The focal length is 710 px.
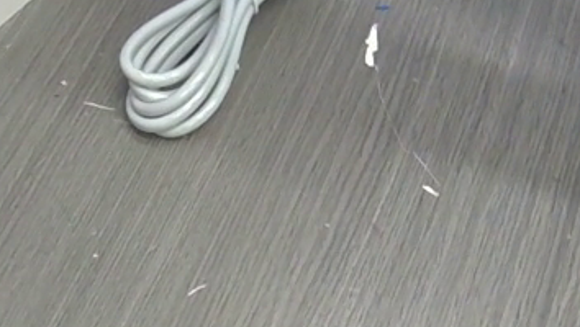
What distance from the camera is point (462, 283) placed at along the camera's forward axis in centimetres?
34.0

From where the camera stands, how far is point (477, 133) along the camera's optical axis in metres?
0.384

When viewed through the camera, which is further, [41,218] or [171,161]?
[171,161]

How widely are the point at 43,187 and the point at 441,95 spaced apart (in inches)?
8.19

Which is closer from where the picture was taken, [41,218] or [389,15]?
[41,218]

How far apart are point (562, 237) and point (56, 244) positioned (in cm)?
23.6

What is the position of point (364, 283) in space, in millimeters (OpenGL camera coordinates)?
(33, -55, -333)

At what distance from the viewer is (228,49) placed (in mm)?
360

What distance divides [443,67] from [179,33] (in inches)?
5.48

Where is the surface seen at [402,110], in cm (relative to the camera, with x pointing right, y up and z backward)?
(5.4, 2.6, -38.6)

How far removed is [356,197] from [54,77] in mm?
168

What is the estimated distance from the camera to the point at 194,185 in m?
0.348

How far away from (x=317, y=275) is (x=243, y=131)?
0.277ft

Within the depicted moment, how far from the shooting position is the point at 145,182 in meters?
0.346

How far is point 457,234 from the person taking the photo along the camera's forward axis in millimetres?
353

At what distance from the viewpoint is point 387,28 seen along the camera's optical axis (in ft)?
1.355

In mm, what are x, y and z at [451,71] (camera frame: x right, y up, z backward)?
(80, 46, -403)

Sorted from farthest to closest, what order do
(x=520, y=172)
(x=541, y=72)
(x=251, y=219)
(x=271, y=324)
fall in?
(x=541, y=72), (x=520, y=172), (x=251, y=219), (x=271, y=324)

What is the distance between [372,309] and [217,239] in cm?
7.7

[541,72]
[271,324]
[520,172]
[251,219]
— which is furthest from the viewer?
[541,72]

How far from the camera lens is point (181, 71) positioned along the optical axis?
34.9 centimetres

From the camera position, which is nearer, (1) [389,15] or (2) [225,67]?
(2) [225,67]

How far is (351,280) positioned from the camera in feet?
1.095
